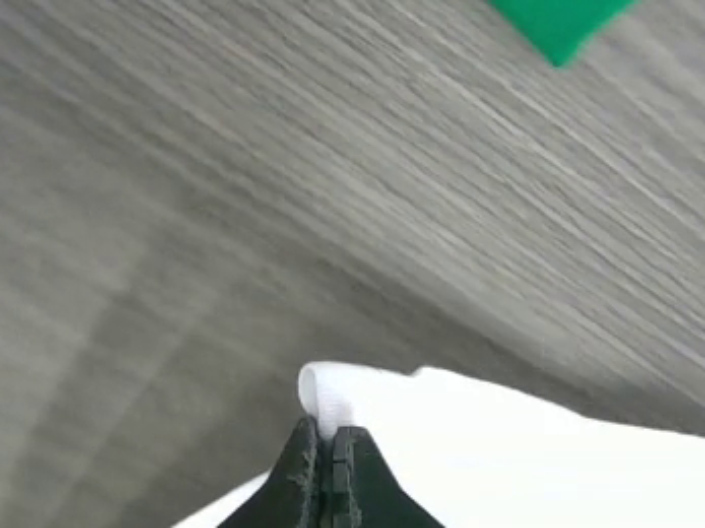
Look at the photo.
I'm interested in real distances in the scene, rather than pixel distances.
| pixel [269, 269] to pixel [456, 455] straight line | 3 in |
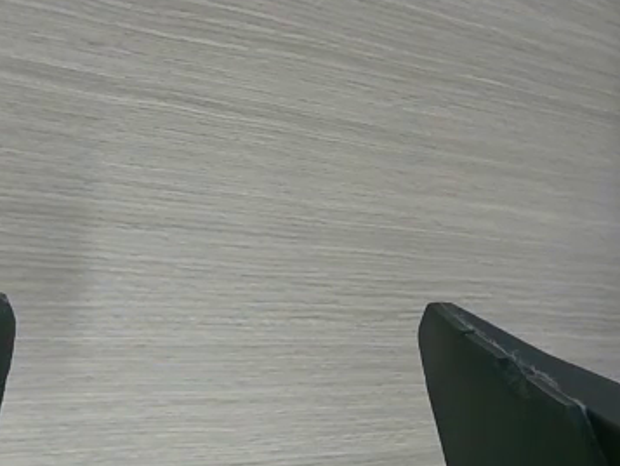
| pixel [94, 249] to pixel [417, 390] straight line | 9 in |
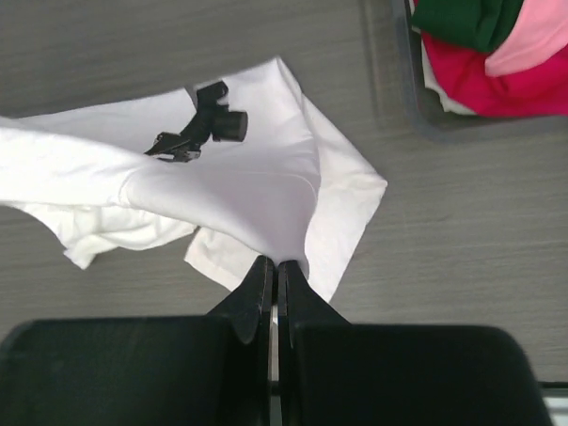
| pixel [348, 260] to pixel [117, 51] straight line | 16 in |
